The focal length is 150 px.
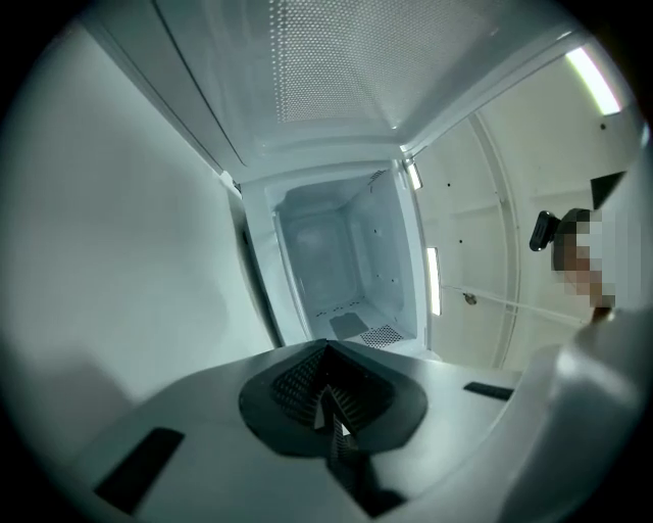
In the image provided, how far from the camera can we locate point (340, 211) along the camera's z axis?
42.1 centimetres

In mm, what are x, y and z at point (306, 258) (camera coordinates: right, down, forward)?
(-58, -6, 437)

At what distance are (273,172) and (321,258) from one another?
1.056 ft

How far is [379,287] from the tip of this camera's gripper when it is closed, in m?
0.33

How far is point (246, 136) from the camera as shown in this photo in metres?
0.08

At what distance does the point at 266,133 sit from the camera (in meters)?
0.09

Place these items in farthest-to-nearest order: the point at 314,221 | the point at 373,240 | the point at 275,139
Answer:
the point at 314,221 > the point at 373,240 > the point at 275,139

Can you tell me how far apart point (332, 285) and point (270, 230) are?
318 mm

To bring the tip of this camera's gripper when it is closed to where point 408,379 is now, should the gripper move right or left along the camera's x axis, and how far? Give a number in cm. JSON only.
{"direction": "right", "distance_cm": 2.8}

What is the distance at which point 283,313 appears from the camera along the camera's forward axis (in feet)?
0.59

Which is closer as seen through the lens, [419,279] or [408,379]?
[408,379]

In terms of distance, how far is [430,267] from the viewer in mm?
215

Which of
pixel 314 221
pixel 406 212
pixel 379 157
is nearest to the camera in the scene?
pixel 379 157

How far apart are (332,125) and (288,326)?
0.22 meters

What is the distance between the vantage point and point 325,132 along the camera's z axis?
0.11 m

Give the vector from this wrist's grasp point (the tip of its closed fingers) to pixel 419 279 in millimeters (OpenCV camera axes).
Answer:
(137, -25, 107)

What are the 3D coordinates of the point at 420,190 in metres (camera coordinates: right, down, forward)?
(0.133, -0.100, 0.187)

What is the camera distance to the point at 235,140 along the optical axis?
0.261 feet

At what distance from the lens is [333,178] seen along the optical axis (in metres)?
0.18

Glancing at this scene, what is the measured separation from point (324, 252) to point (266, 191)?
29.2 centimetres

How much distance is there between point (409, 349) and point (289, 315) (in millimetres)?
215

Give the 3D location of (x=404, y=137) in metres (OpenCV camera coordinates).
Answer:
(0.084, -0.134, 0.130)

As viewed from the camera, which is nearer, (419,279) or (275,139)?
(275,139)

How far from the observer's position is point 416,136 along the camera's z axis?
4.81 inches

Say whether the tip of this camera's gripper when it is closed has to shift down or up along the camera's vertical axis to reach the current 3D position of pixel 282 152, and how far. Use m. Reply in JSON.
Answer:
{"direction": "up", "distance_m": 0.148}

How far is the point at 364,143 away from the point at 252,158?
111 millimetres

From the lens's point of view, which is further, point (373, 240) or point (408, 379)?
point (373, 240)
